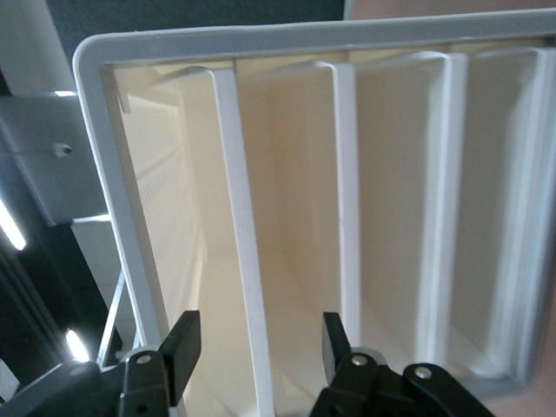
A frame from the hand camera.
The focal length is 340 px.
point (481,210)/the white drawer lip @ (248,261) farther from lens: point (481,210)
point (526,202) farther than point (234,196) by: 5.7 centimeters
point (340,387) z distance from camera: 9.4 centimeters
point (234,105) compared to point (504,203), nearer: point (234,105)
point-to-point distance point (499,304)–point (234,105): 25.9 centimeters
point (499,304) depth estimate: 27.0 centimeters
